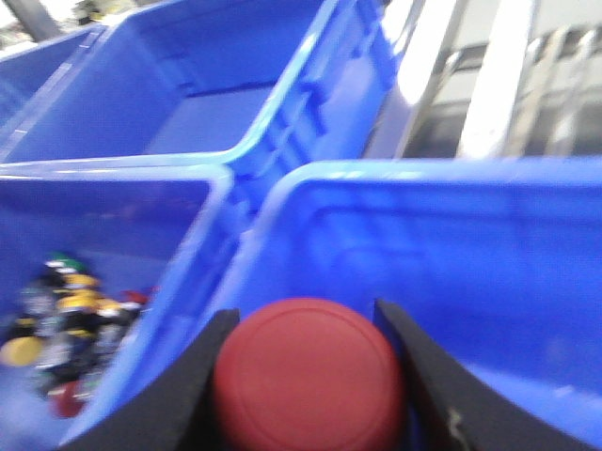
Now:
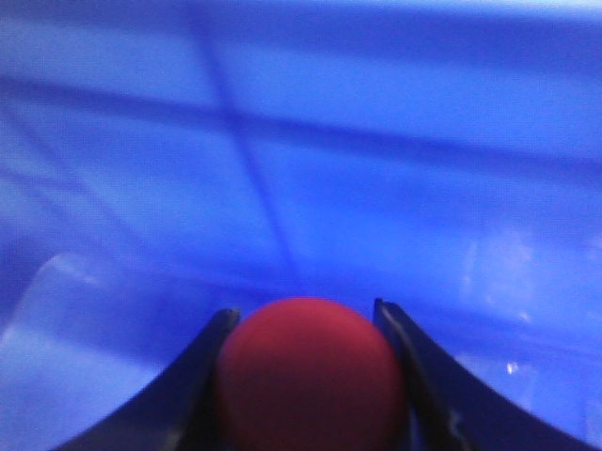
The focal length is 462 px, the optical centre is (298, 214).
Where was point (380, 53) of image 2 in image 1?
[579, 195]
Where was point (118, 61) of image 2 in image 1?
[470, 203]
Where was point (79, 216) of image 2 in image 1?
[408, 272]
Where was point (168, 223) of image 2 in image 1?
[462, 271]
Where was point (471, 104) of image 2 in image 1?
out of view
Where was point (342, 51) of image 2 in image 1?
[565, 195]
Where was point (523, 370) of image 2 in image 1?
out of view
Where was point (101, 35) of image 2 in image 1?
[467, 195]
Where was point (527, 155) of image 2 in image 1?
out of view
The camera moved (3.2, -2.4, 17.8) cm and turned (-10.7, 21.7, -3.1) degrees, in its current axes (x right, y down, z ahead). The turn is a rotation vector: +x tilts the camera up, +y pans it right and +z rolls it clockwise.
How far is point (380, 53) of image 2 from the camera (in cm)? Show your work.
In image 1: (579, 195)
Lens distortion: small
Without the rotation = (579, 195) rotated by (10.7, -21.7, 3.1) degrees = (382, 124)
Disparity in y = 124 − 53 = 71 px
Pixels from centre = 124 − 214 = -90 px
Depth = (focal length × move down − pixels from centre × move ahead) / disparity = (462 × (-2.4) − (-90) × 17.8) / 71 = (-1108.8 − (-1602)) / 71 = 493.2 / 71 = 6.9 cm
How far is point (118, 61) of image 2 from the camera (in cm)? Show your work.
In image 1: (470, 203)
Lens distortion: small
Without the rotation = (470, 203) rotated by (10.7, -21.7, 3.1) degrees = (291, 122)
Disparity in x = 291 − 118 = 173 px
Pixels from centre = 291 − 298 = -7 px
Depth = (focal length × move right − pixels from centre × move ahead) / disparity = (462 × 3.2 − (-7) × 17.8) / 173 = (1478.4 − (-124.6)) / 173 = 1603 / 173 = 9.3 cm
